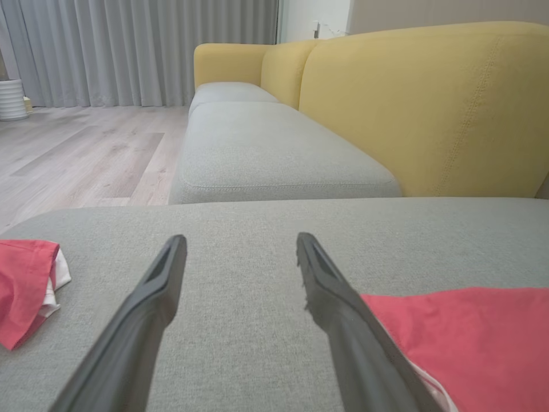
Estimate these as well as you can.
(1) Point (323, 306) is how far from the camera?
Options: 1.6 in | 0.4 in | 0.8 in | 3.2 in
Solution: 3.2 in
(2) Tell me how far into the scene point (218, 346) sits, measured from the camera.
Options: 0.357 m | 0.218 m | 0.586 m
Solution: 0.218 m
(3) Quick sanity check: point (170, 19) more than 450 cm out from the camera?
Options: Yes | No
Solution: No
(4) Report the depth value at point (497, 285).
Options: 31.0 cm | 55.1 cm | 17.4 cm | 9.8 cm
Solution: 31.0 cm
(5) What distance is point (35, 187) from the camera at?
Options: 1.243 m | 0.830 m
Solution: 1.243 m
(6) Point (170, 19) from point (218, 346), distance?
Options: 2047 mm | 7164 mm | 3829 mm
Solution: 3829 mm
